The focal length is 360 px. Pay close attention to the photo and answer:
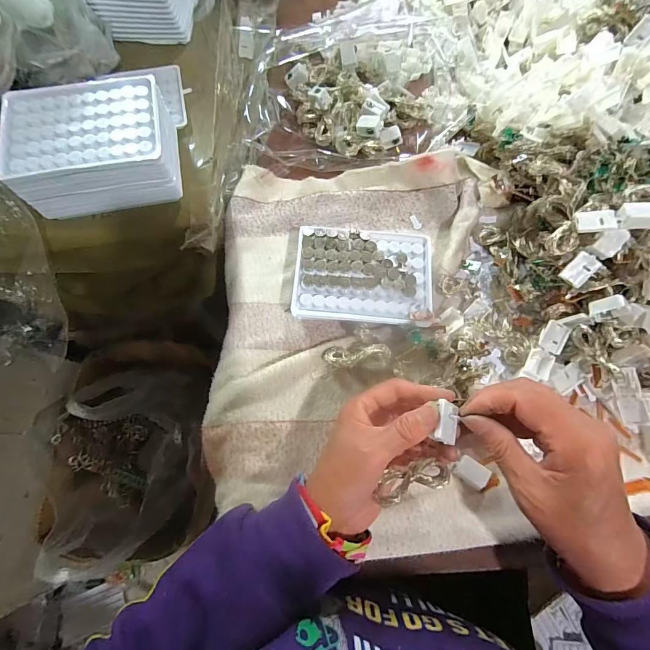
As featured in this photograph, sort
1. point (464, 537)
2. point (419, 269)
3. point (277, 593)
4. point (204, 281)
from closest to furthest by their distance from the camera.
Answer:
point (277, 593), point (464, 537), point (419, 269), point (204, 281)

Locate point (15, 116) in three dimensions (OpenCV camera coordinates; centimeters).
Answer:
(-27.2, -18.3, 30.6)

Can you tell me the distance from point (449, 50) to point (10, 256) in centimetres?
57.5

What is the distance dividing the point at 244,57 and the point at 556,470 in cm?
56.9

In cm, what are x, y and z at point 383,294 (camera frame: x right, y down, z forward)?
(5.5, -2.9, 33.7)

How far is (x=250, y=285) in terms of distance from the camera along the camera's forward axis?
0.37 meters

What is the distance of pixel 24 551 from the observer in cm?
65.8

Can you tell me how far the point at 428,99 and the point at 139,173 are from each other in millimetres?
358

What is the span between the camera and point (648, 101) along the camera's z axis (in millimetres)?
365

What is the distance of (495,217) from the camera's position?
382 millimetres

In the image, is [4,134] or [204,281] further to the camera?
[204,281]

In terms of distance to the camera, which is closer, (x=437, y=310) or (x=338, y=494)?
(x=338, y=494)

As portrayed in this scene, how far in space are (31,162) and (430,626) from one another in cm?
48.2

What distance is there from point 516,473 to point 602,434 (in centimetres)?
5.0

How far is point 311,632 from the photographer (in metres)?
0.24

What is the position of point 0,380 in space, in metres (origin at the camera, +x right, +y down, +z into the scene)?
(-0.567, 0.096, 0.615)

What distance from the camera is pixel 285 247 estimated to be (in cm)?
38.0

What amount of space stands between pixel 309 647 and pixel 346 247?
0.30 m

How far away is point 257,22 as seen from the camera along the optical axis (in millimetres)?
494

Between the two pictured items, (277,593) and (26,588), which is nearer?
(277,593)

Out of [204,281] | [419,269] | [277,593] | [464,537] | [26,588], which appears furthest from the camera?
[26,588]

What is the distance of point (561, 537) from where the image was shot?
208 millimetres

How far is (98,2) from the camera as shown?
0.39 meters
